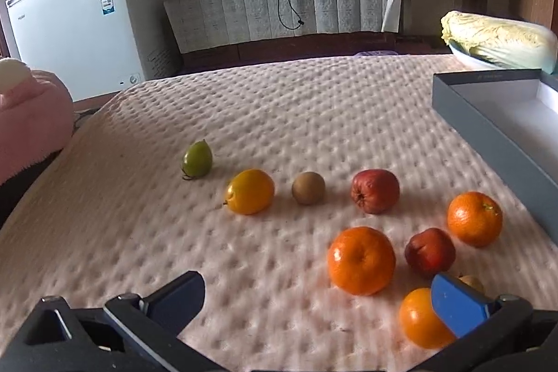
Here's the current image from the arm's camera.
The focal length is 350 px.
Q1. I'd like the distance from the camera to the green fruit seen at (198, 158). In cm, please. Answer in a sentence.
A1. Along the camera's viewing axis, the green fruit seen at (198, 158) is 30.1 cm out.

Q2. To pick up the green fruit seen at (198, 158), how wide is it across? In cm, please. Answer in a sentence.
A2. The real-world width of the green fruit seen at (198, 158) is close to 2.7 cm.

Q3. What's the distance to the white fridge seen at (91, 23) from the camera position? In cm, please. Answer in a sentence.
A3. The range from the camera to the white fridge seen at (91, 23) is 132.4 cm.

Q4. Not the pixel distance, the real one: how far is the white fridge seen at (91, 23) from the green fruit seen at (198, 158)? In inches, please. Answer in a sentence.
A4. Measured in 3D, the distance from the white fridge seen at (91, 23) to the green fruit seen at (198, 158) is 65.4 in.

